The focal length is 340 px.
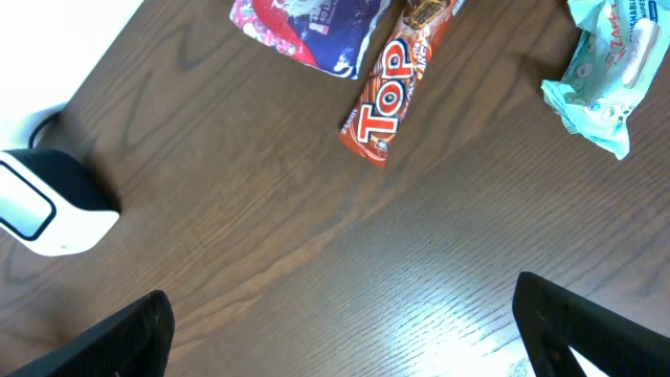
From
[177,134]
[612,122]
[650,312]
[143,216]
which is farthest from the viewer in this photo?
[143,216]

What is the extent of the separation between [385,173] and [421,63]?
0.10 m

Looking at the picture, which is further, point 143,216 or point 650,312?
point 143,216

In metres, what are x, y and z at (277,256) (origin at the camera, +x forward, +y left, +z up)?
(0.363, 0.058, -0.074)

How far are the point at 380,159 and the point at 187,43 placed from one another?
0.25 m

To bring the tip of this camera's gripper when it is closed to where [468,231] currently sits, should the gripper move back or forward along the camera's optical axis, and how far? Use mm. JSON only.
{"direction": "forward", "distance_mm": 206}

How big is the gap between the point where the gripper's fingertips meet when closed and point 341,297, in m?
0.26

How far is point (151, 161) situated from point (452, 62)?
1.144 feet

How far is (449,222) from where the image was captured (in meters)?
0.30

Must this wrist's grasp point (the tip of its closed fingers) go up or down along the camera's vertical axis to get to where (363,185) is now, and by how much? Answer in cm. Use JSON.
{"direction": "up", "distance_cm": 3.6}

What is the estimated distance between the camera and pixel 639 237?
0.26 meters

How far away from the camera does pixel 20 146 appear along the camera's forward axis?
1.473 feet

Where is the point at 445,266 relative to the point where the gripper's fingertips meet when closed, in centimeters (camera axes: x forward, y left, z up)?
(21.5, -10.4, -3.8)

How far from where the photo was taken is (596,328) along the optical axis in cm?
6.5

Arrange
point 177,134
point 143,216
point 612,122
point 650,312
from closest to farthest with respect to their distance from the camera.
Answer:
point 612,122
point 650,312
point 177,134
point 143,216

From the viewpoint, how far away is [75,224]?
1.261ft

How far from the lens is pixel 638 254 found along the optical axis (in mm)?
263

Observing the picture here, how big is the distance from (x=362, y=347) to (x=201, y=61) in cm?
34.8

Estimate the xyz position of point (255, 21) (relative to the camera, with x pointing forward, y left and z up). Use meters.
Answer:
(0.287, 0.065, 0.141)

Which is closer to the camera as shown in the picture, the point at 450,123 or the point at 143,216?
the point at 450,123

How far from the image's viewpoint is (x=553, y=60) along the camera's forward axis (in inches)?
10.60

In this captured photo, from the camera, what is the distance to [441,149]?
11.88 inches

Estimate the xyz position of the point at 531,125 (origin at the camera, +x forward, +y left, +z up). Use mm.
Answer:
(278, -164, 51)

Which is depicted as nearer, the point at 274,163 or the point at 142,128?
the point at 274,163

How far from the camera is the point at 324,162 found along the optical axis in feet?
1.11

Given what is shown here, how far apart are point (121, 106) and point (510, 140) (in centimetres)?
43.0

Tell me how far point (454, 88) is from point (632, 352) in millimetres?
268
